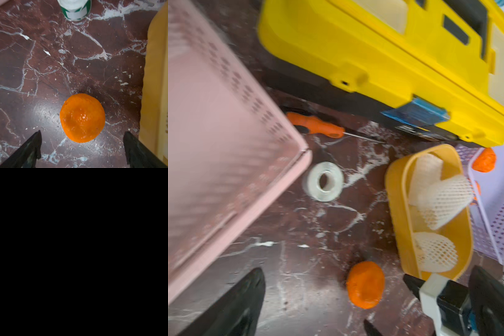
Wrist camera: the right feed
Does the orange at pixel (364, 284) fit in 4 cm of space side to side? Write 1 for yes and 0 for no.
0

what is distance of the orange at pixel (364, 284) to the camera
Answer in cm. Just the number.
32.0

